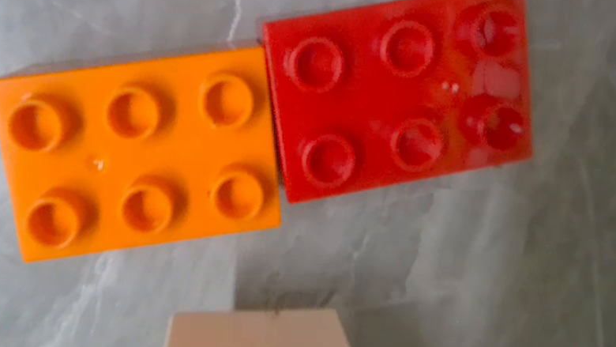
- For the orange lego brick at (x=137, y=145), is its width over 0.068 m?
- no
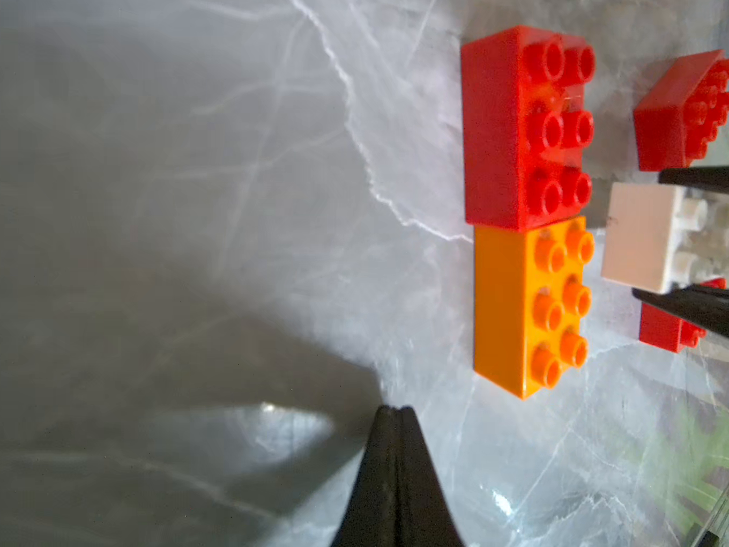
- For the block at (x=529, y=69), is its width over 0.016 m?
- yes
